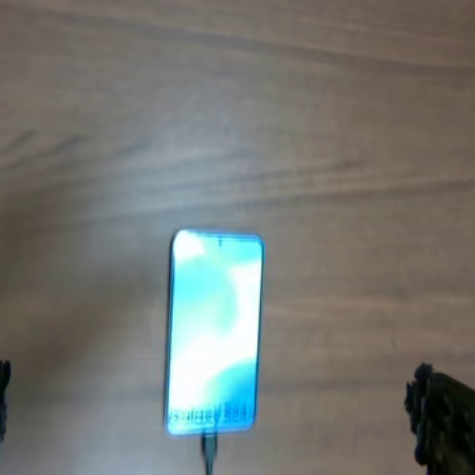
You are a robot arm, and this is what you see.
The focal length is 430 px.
Q: Camera-to-phone near [217, 257] range?
A) 9in
B) 6in
C) 4in
D) 13in
A: D
